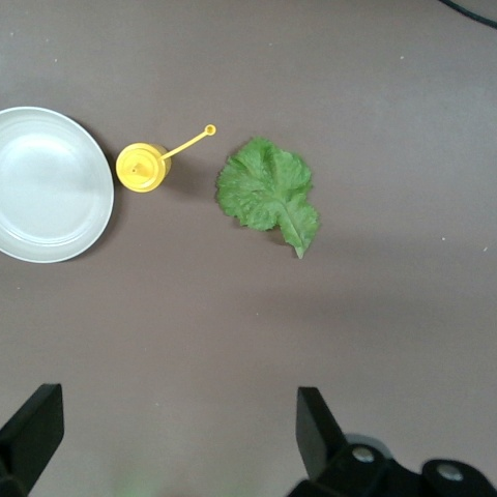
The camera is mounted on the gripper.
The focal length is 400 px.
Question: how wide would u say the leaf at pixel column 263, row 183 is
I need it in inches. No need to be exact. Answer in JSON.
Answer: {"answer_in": 6}

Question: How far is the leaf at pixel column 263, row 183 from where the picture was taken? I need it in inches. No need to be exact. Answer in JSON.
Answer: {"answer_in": 21}

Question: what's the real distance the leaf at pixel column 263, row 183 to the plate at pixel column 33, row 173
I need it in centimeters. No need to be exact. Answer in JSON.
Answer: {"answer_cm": 30}

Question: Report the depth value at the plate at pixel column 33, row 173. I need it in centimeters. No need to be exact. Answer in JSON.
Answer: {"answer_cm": 52}

